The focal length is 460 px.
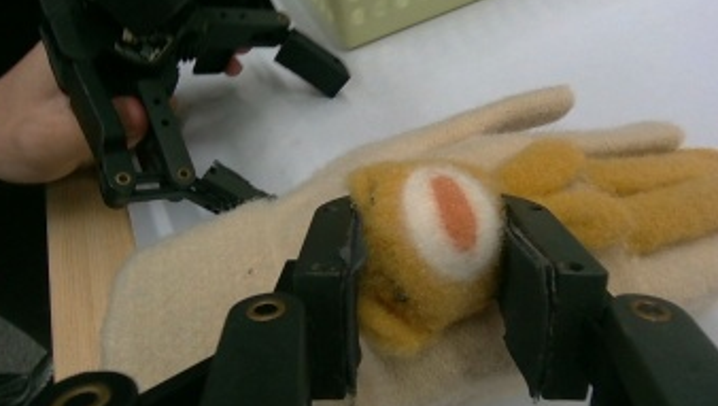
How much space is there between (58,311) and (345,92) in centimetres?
19.0

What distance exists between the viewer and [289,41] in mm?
256

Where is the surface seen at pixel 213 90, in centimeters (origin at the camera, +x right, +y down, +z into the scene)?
(-9.2, -7.2, 30.0)

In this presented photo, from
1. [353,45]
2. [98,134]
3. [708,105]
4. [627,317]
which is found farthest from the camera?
[353,45]

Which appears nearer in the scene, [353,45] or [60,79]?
[60,79]

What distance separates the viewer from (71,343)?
22.8 centimetres

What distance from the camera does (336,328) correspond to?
0.225 ft

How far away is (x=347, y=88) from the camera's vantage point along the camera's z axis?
27.8 centimetres

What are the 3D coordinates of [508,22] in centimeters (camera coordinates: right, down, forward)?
(9.5, -11.5, 28.8)

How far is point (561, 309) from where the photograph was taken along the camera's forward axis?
0.217 ft

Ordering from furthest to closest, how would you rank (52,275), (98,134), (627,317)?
(52,275) → (98,134) → (627,317)

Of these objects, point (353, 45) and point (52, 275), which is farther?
point (353, 45)

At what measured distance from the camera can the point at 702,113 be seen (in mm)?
216

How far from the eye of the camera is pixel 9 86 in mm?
219

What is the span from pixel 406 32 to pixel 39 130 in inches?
8.25

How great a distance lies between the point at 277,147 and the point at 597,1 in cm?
22.1

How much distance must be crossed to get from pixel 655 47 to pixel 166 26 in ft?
0.835

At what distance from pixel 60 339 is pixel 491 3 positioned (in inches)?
12.39

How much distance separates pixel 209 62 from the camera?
24.3cm

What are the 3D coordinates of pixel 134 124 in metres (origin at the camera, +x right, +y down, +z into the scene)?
(-0.091, -0.032, 0.195)

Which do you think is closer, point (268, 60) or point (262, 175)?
point (262, 175)

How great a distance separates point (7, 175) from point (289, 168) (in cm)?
13.3

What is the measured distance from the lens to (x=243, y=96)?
11.44 inches
